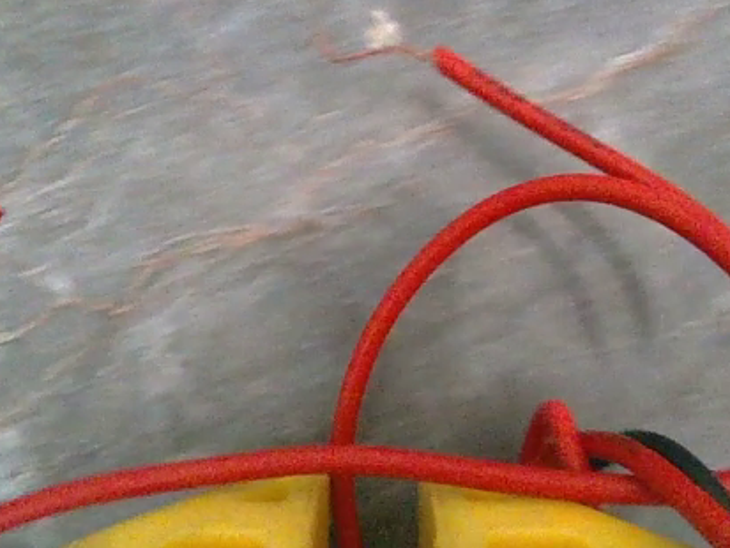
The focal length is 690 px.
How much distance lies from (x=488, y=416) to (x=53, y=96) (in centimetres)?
7.9

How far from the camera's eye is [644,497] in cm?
7.3

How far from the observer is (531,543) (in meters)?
0.072

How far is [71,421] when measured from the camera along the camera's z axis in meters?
0.100

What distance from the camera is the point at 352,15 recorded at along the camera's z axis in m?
0.101

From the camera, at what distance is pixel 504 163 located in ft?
0.330

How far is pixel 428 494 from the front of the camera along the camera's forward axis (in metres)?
0.082

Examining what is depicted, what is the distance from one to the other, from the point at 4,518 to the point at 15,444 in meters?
0.014

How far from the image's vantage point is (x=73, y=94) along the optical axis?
100 millimetres

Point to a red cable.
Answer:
(598, 195)

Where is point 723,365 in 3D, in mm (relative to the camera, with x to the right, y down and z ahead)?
(53, 13, 101)

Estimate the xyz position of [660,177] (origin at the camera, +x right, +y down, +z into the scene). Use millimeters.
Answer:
(40, -13, 93)

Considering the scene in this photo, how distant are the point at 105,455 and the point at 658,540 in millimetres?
73

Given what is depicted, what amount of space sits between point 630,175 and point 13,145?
3.42 inches

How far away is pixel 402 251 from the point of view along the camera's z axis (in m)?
0.100
